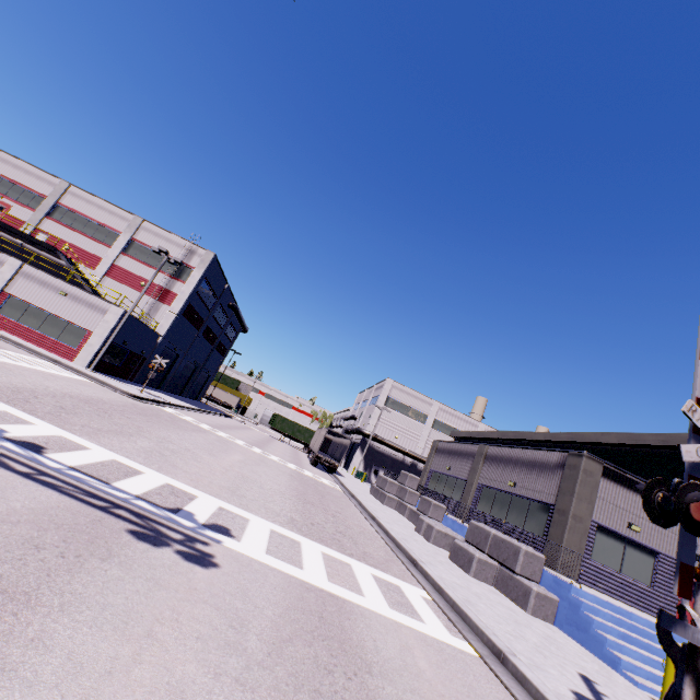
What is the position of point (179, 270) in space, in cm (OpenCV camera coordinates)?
(-1743, -813, 3588)

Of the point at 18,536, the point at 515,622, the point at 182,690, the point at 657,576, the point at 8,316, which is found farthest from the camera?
the point at 8,316

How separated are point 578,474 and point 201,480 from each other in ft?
49.4

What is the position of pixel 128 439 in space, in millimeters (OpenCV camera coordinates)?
(-7124, 2867, 11258)

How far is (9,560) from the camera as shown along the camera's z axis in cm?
368

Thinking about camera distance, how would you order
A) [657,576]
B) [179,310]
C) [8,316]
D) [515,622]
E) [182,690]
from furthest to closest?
[179,310], [8,316], [657,576], [515,622], [182,690]

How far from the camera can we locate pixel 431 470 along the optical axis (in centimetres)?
2955

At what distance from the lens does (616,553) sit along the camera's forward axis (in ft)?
48.6

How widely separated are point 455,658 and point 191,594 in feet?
16.0

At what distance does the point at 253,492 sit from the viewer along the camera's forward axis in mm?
11820

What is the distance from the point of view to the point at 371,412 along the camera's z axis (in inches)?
2143

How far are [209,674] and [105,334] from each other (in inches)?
1101

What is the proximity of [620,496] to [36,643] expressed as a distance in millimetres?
19428

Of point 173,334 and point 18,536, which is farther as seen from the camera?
point 173,334

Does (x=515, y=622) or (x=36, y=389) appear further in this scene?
(x=36, y=389)

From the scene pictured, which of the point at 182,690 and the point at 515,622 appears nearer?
the point at 182,690

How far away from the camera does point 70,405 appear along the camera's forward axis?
40.3 ft

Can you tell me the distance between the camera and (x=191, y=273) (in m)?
35.7

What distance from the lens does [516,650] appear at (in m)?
7.32

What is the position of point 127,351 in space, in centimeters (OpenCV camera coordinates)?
(-1890, 14, 2972)

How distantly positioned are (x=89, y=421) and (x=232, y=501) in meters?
5.63

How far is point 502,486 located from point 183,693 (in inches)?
793

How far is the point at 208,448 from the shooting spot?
16.5 metres
